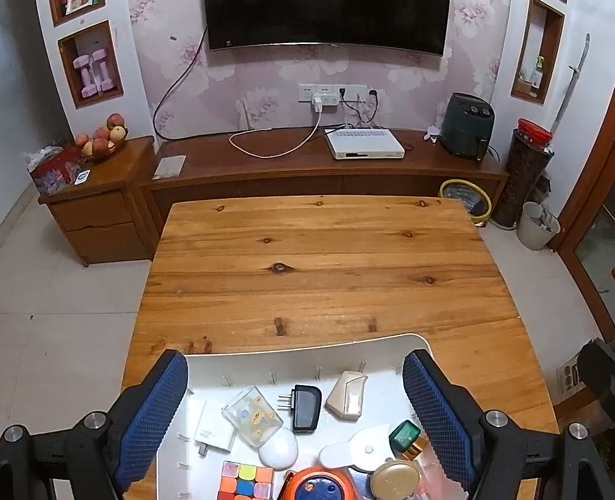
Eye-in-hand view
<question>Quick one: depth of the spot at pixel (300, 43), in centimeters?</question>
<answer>114.1</answer>
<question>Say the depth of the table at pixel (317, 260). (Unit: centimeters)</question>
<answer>53.0</answer>
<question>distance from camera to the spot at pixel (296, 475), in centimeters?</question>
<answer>28.0</answer>
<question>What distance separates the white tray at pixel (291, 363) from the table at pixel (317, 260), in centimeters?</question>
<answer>21.6</answer>
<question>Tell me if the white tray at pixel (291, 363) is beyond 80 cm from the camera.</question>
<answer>No.</answer>
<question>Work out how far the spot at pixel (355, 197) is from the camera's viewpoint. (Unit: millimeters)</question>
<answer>653</answer>
